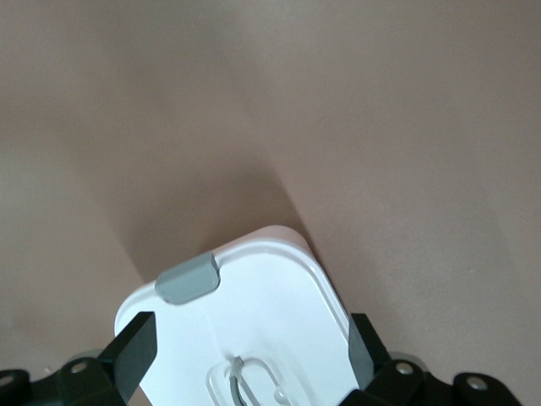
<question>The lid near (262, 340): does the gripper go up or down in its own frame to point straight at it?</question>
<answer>Down.</answer>
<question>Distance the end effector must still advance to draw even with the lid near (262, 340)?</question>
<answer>Roughly 147 mm.</answer>
